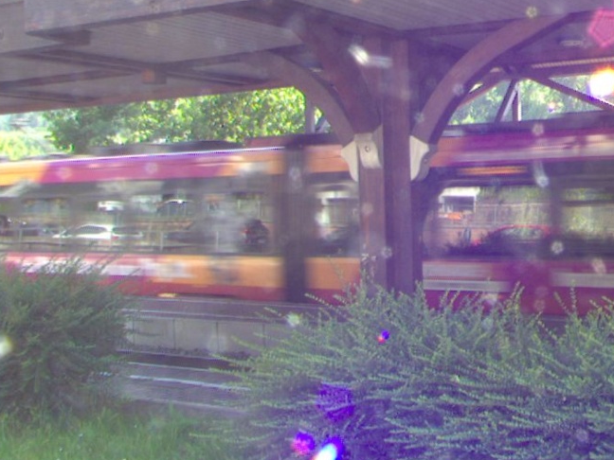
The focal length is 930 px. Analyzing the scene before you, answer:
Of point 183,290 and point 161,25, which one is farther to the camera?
point 183,290

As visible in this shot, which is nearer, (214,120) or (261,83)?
(261,83)

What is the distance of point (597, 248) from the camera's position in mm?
14437

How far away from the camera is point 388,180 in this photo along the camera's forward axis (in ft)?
23.6

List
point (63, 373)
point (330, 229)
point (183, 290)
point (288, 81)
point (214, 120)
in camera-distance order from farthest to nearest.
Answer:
1. point (214, 120)
2. point (183, 290)
3. point (330, 229)
4. point (288, 81)
5. point (63, 373)

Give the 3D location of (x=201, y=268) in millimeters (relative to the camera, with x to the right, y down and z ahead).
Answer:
(-2089, 753, 19792)

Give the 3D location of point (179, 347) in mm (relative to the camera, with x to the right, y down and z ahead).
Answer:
(-2076, 1911, 16284)

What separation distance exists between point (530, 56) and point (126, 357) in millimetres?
4074

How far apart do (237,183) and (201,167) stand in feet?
3.65

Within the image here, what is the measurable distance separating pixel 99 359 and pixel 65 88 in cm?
446

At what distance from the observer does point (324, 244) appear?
1793 cm

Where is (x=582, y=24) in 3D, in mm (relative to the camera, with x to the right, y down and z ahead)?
(1994, -1444, 6511)

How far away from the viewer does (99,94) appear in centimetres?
1089

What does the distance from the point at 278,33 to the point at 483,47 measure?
1755mm

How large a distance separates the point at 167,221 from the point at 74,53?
16.0 meters

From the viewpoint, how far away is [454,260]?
15.9 meters

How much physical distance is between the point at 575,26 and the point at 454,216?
368 inches

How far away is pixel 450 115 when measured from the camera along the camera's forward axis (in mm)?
6990

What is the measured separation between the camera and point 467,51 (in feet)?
25.5

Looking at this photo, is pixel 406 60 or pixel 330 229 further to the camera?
pixel 330 229

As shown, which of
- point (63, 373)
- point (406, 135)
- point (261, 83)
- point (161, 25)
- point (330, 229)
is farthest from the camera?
point (330, 229)

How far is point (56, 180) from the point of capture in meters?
22.7

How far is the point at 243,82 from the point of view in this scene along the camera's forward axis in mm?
9664
